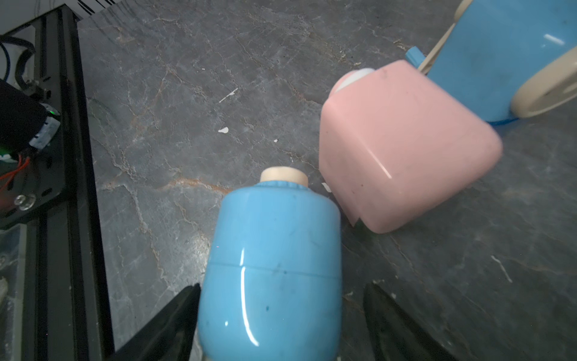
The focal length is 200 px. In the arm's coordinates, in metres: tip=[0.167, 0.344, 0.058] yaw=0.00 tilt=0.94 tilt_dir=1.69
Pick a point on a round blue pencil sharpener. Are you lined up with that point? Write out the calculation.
Round blue pencil sharpener: at (271, 249)
Spot straight below the gripper: (283, 294)
Error right in the picture ≈ 0.002 m
Error up in the picture ≈ 0.013 m
Picture right, in the arm's axes = (cos(yaw), sin(yaw)) = (cos(0.00), sin(0.00)) = (1.000, 0.000)
Picture up, in the arm's axes = (-sin(yaw), cos(yaw)) = (0.000, 1.000)
Move = error right × picture right + error up × picture up = 0.002 × (1.000, 0.000) + 0.013 × (0.000, 1.000) = (0.002, 0.013) m
Goal = tip + move = (0.167, 0.344) + (0.002, 0.013) = (0.169, 0.357) m
Length of the move = √(0.002² + 0.013²) = 0.013 m
Lined up (within 0.02 m)? 0.013 < 0.02, so yes
